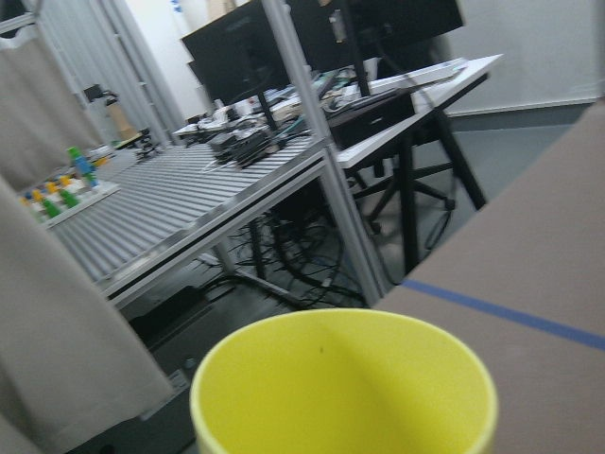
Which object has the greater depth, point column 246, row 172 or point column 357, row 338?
point column 246, row 172
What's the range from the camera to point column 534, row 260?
13.8 inches
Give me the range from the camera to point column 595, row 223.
14.1 inches
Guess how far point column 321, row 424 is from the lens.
6.2 inches
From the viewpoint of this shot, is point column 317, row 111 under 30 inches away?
no
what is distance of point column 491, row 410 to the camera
4.2 inches
